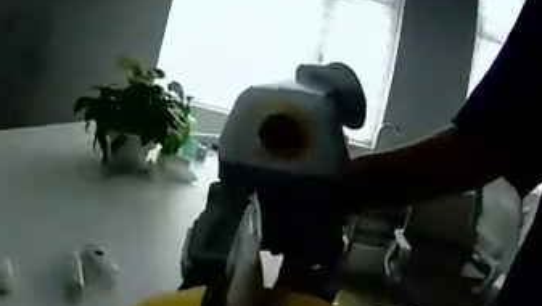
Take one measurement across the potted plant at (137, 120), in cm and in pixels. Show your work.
Physical size ≈ 32.6 cm
Opposite edges: (104, 85), (170, 154)
Apparent size = √((170 - 104)² + (154 - 85)²) = 95 px
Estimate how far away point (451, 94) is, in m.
2.147
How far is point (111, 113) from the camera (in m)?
1.022
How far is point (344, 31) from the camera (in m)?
2.348
